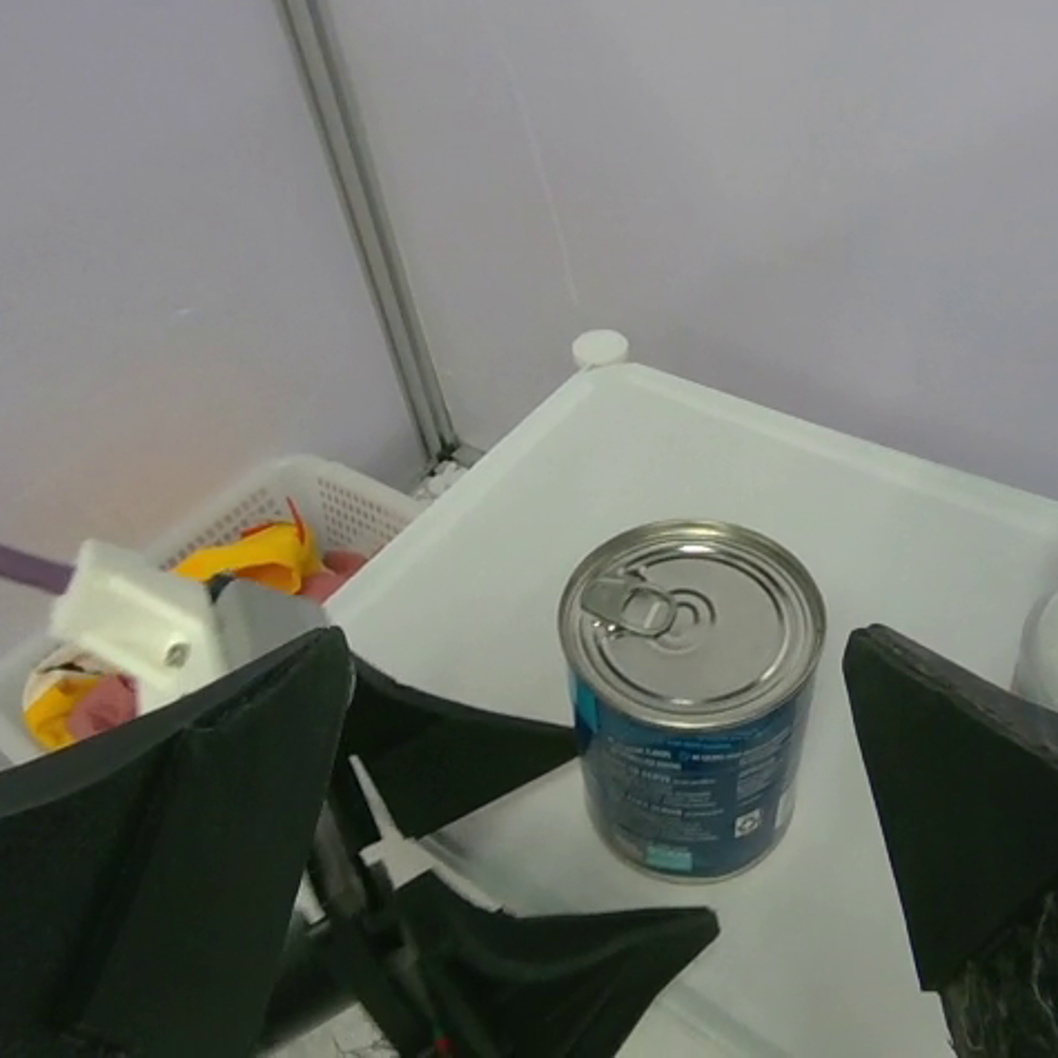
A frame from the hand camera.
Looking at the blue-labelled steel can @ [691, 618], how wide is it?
7 centimeters
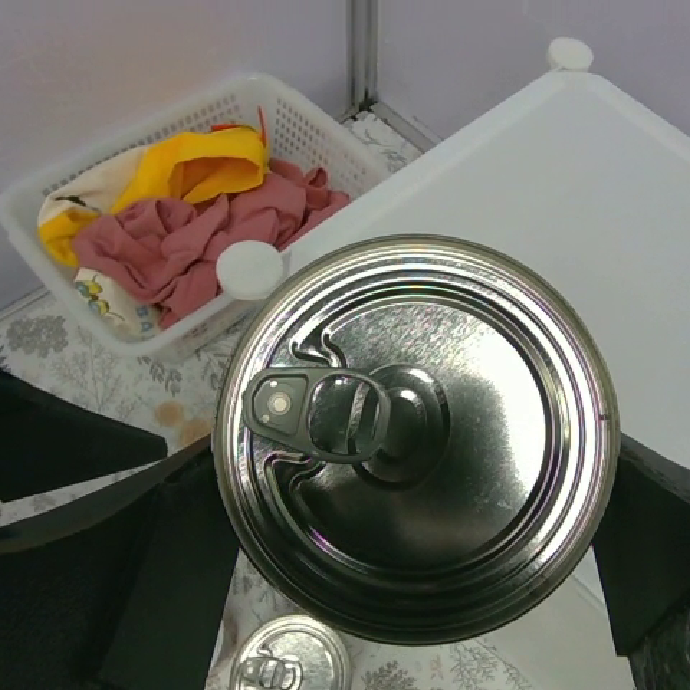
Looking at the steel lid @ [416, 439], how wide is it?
8 centimeters
